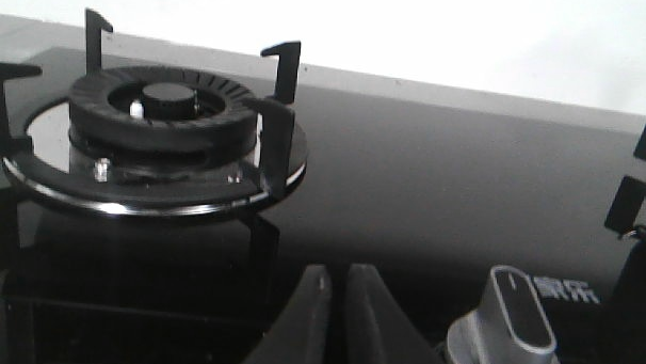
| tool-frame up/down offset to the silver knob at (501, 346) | Down: 49 mm |
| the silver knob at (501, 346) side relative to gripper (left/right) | Right |
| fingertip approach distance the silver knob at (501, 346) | 43 mm |
